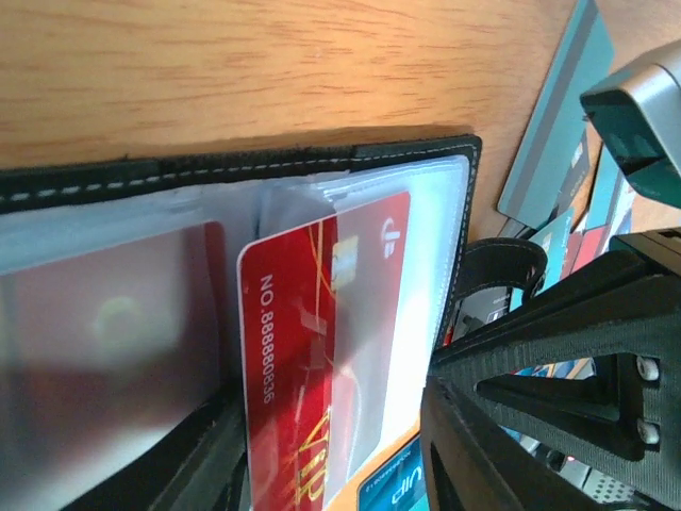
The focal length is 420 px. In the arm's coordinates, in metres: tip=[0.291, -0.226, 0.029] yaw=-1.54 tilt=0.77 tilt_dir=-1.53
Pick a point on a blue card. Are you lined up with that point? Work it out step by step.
Blue card: at (396, 489)
Where the gripper would land, going straight down: (325, 389)
Error right in the image ≈ 0.056 m
Error up in the image ≈ -0.108 m
Image right, in the arm's axes = (cos(yaw), sin(yaw)) = (cos(-1.54), sin(-1.54)) = (0.031, -1.000)
Image up, in the arm's axes = (-sin(yaw), cos(yaw)) = (1.000, 0.031)
Move = error right × image right + error up × image up = 0.056 × (0.031, -1.000) + (-0.108) × (1.000, 0.031) = (-0.106, -0.059) m
New position = tip + move = (0.291, -0.226) + (-0.106, -0.059) = (0.185, -0.285) m
Distance to move = √((-0.106)² + (-0.059)²) = 0.121 m
Lined up (within 0.02 m)? 0.121 ≥ 0.02, so no
